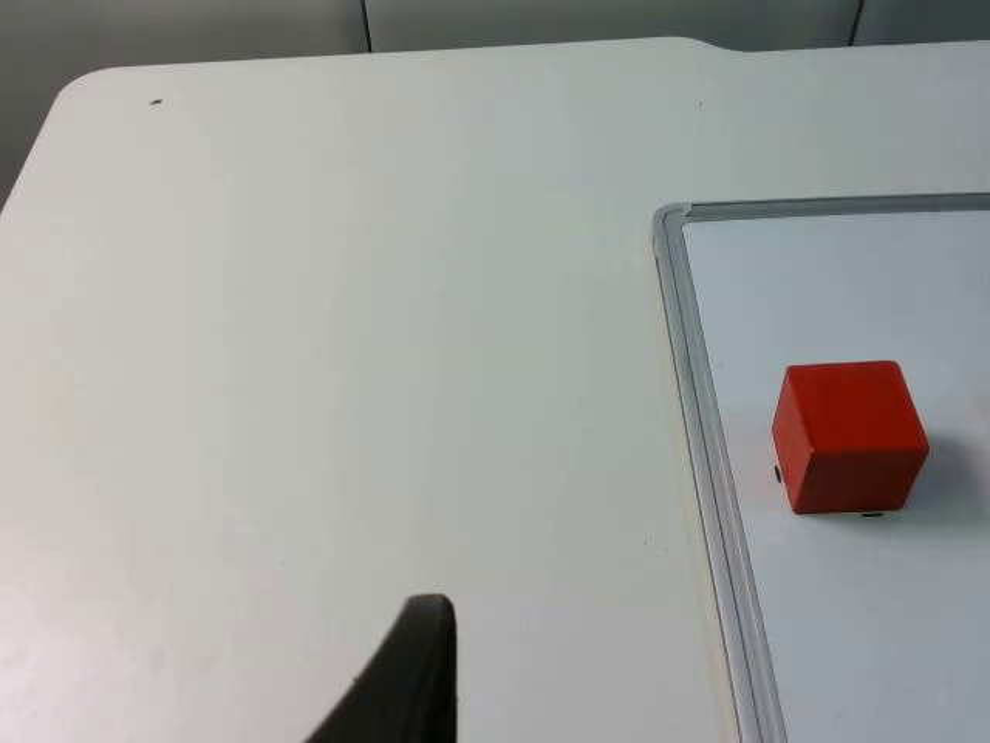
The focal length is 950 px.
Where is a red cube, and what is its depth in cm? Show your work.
Position in the image: (851, 441)
Edge pixels: (776, 442), (924, 433)
Span in the image = √((924 − 776)² + (442 − 433)²) = 148 px
Actual span ≈ 6.9 cm
Depth = focal length × actual span / span in the image = 950 × 6.9 / 148 = 44.3 cm
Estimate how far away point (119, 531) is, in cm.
45.9
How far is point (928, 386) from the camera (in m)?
0.496
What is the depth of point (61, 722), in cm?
39.7
